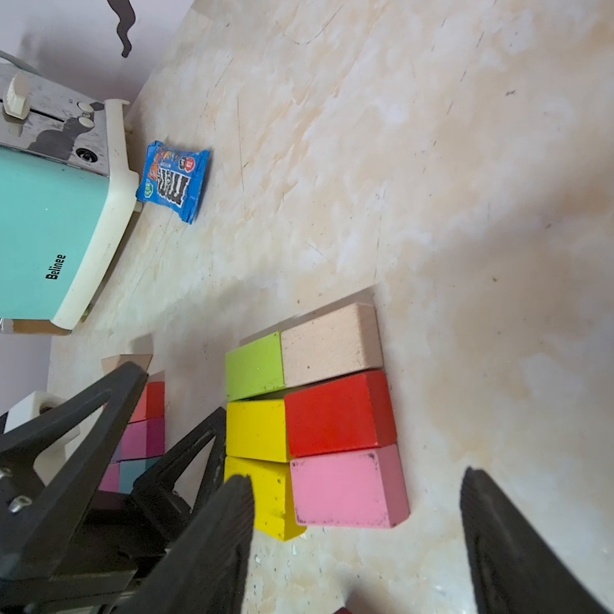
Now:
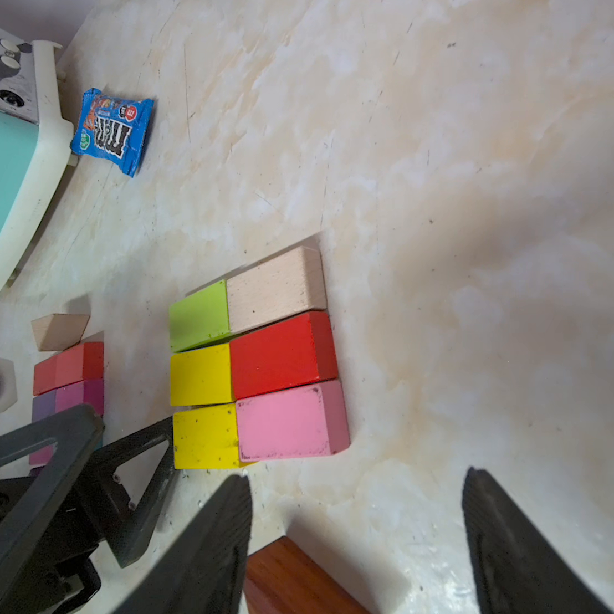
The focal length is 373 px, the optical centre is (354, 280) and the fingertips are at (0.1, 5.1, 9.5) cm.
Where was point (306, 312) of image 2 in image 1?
[362, 372]
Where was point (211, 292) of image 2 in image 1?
[266, 343]
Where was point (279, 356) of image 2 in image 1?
[335, 416]
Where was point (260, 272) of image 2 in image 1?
[314, 327]
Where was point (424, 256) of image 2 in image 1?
[489, 318]
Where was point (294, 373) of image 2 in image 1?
[350, 435]
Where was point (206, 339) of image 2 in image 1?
[262, 391]
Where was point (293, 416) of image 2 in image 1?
[349, 482]
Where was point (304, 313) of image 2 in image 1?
[360, 373]
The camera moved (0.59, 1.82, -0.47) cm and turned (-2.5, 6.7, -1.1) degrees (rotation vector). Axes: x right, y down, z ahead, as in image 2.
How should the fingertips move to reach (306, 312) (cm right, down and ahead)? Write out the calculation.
Same point in image 1: (362, 372)
Lens distortion: small, but non-square pixels can throw off triangulation
Depth ≈ 18.6 cm
Right of the camera = (x − centre x) × depth ÷ focal length = (306 − 354) × 18.6 ÷ 373 = -2.4 cm
Down from the camera = (y − centre y) × depth ÷ focal length = (312 − 280) × 18.6 ÷ 373 = 1.6 cm
From the fingertips = (right, down, depth) − fingertips = (-2.4, 1.6, 18.6) − (0.1, 5.1, 9.5) = (-2.5, -3.5, 9.1) cm
Between the fingers? no
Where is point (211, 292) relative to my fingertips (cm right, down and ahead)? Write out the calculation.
Same point in image 1: (266, 343)
Lens distortion: small, but non-square pixels can throw off triangulation
Depth ≈ 22.6 cm
Right of the camera = (x − centre x) × depth ÷ focal length = (211 − 354) × 22.6 ÷ 373 = -8.7 cm
Down from the camera = (y − centre y) × depth ÷ focal length = (292 − 280) × 22.6 ÷ 373 = 0.7 cm
From the fingertips = (right, down, depth) − fingertips = (-8.7, 0.7, 22.6) − (0.1, 5.1, 9.5) = (-8.8, -4.4, 13.1) cm
Between the fingers? no
